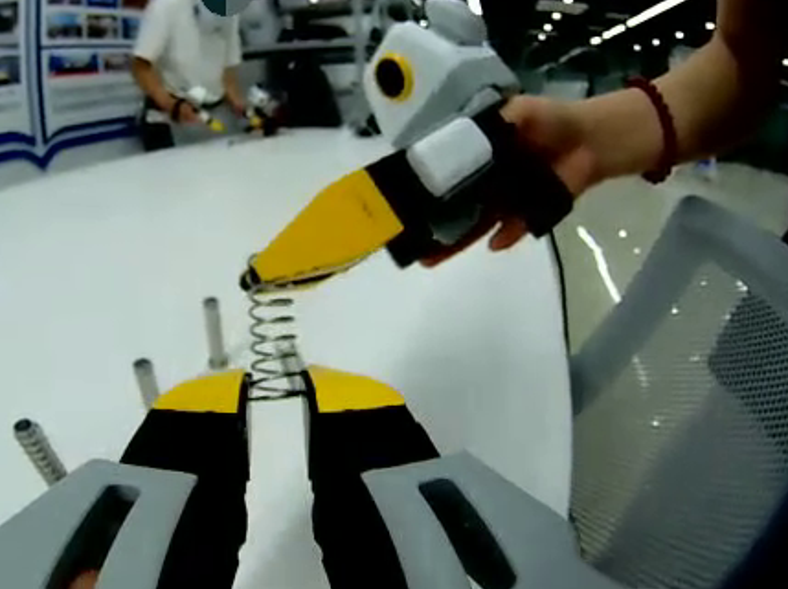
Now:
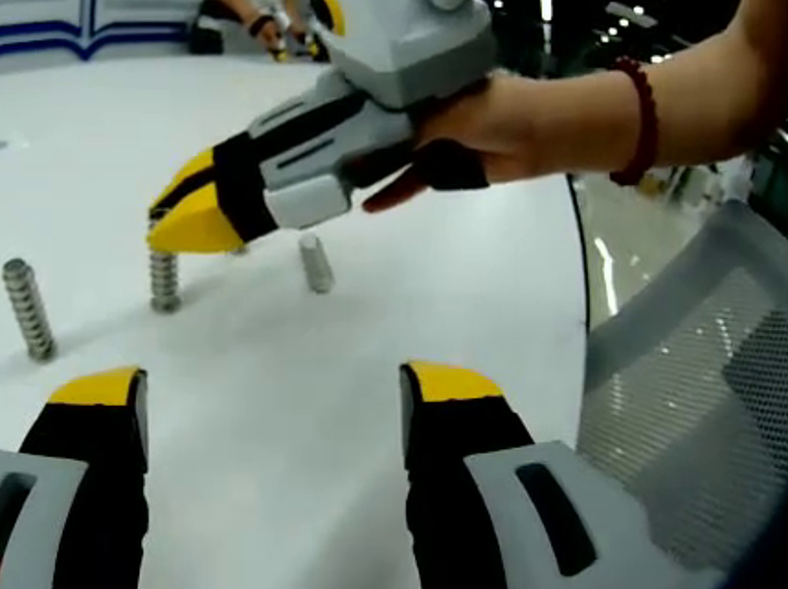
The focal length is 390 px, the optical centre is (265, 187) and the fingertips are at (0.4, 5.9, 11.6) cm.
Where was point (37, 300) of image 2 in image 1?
[50, 451]
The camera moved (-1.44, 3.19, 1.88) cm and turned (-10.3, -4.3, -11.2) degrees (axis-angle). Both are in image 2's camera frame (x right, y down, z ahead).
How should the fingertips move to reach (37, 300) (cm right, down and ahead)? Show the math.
Match in image 1: (50, 451)
Lens distortion: too large to triangulate
Depth by eye: about 15.5 cm
Right of the camera: about -10.7 cm
Down from the camera: about 5.3 cm
Offset = (right, down, depth) - fingertips = (-10.7, 5.3, 15.5) - (0.4, 5.9, 11.6) = (-11.1, -0.6, 3.9) cm
Would closing now pinch that exact spot? no
